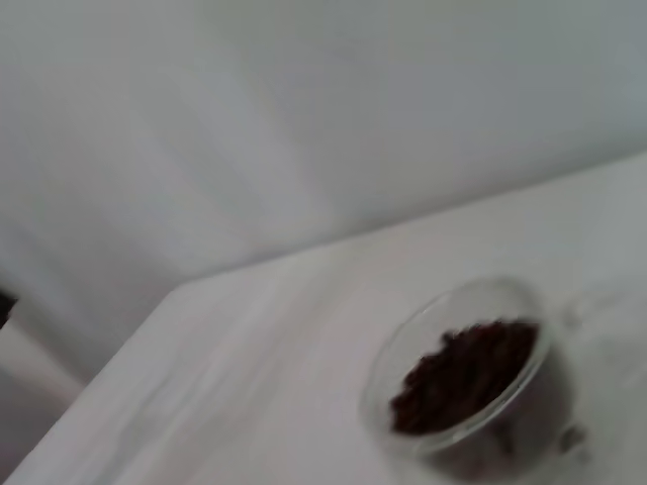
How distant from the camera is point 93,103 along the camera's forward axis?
2.226ft

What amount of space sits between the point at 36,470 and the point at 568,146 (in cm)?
61.1

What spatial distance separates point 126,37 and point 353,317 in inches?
13.54

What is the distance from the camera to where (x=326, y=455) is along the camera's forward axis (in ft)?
1.204

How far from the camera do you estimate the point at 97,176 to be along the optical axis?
78.4cm

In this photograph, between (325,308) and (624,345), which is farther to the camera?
(325,308)

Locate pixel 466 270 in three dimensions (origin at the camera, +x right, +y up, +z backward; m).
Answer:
(0.094, -0.018, -0.421)

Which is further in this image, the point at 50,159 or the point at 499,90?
the point at 50,159

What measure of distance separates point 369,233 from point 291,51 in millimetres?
181

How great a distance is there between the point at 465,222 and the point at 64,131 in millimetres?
520

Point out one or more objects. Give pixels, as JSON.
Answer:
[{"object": "glass", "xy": [460, 375]}]

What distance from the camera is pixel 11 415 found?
1567 mm

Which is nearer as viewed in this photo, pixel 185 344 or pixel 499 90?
pixel 499 90

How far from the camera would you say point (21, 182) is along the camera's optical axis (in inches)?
35.39

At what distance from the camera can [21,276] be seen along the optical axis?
3.895 ft

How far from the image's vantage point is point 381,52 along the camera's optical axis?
45.7cm

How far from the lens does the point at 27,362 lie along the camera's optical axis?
1576 mm

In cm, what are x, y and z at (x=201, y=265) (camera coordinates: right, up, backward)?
(-17.0, -2.8, -81.1)
